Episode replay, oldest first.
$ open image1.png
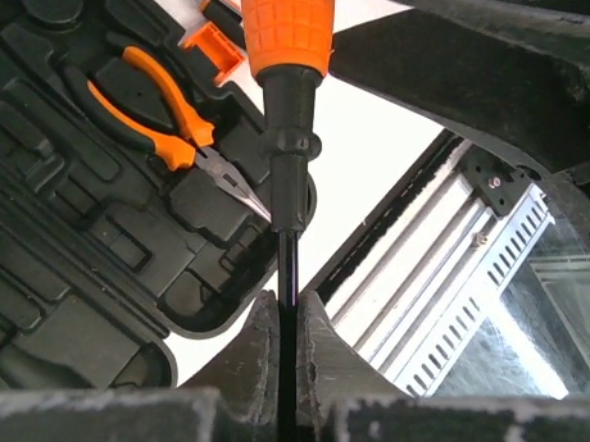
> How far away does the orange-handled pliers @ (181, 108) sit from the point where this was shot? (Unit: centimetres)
32.5 centimetres.
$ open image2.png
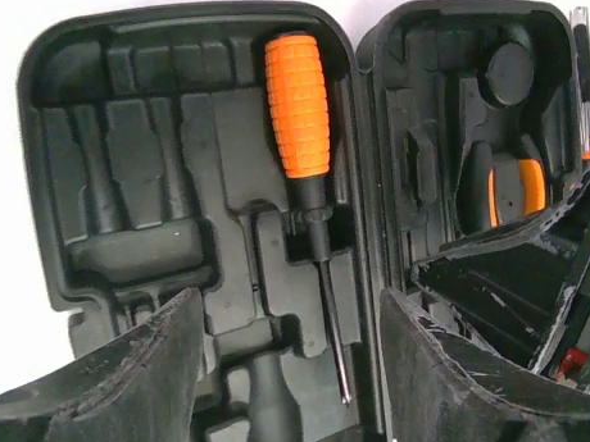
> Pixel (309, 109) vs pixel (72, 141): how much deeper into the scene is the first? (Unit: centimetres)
3.6 centimetres.
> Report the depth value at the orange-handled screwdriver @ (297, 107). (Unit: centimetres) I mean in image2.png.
23.2 centimetres.
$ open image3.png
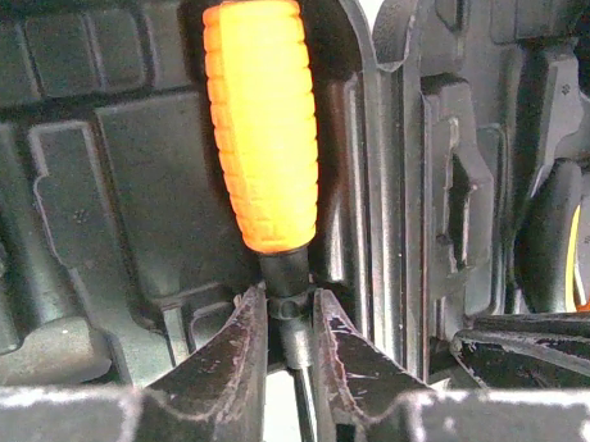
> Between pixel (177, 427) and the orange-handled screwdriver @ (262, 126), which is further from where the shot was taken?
The orange-handled screwdriver @ (262, 126).
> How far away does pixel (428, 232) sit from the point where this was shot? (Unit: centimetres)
15.8 centimetres.
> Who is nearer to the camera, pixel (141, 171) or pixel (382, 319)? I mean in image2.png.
Pixel (382, 319).
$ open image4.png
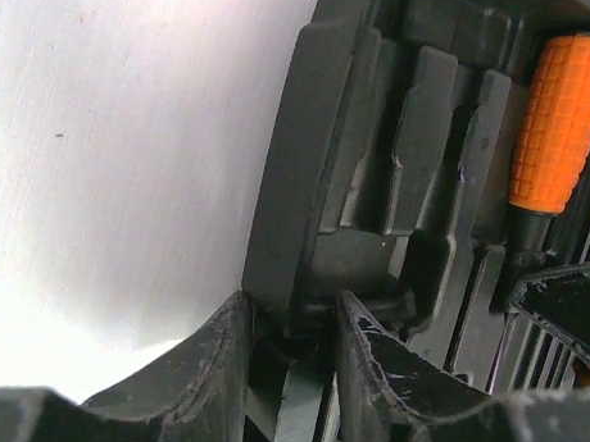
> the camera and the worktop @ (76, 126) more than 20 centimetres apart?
No.
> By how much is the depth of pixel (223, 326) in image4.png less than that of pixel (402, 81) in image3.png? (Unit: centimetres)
2.1 centimetres.
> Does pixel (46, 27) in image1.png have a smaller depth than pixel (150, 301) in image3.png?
No.
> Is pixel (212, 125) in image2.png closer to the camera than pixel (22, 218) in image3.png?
No.
